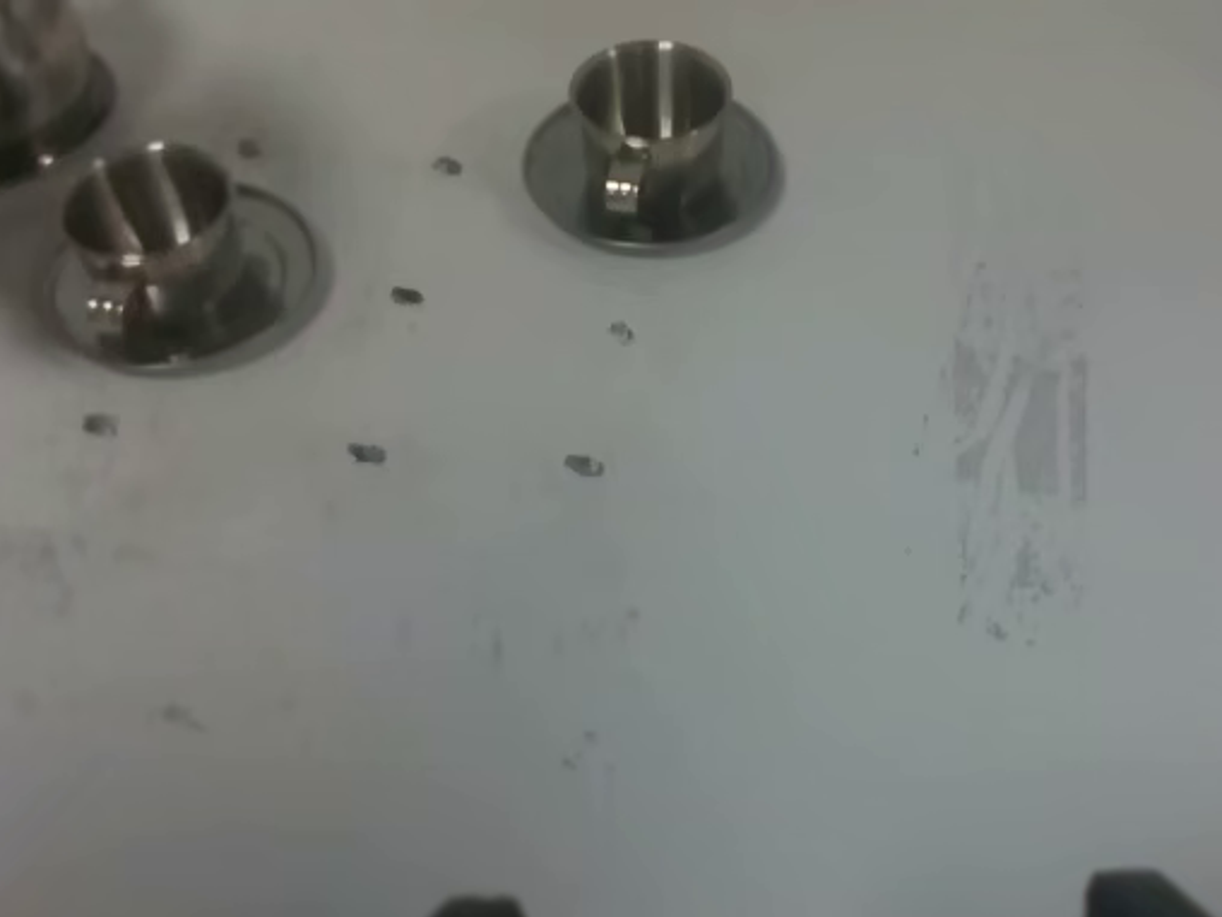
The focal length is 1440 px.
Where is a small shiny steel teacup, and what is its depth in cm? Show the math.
Pixel: (648, 97)
Opposite edges: (583, 132), (722, 132)
Size in pixels = 722 − 583 = 139 px
Actual size ≈ 5.3 cm
Depth = focal length × actual size ÷ size in pixels = 1440 × 5.3 ÷ 139 = 54.9 cm
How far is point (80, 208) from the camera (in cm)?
50.3
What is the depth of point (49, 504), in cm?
47.9
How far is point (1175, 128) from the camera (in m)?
0.61
